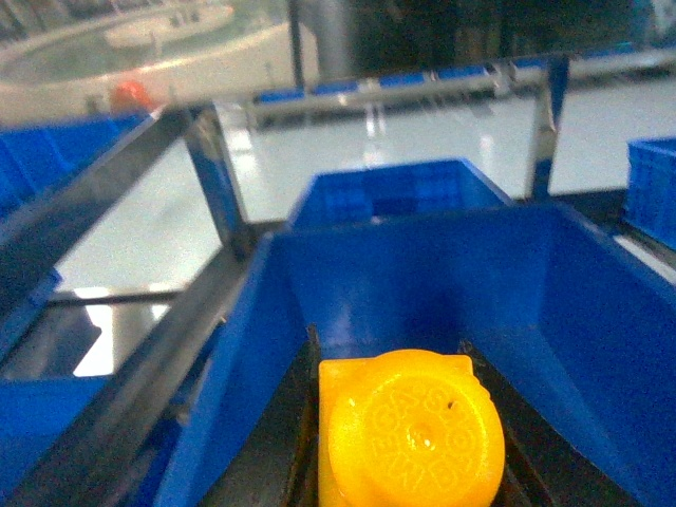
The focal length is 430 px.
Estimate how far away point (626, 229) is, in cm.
89.9
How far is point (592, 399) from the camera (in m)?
0.432
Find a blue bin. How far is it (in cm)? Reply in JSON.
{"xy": [439, 185], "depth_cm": 88.3}
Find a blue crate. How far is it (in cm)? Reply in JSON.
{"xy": [651, 195], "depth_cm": 80.2}
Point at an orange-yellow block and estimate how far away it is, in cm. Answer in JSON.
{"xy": [412, 437], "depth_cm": 6.5}
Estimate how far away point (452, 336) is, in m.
0.571
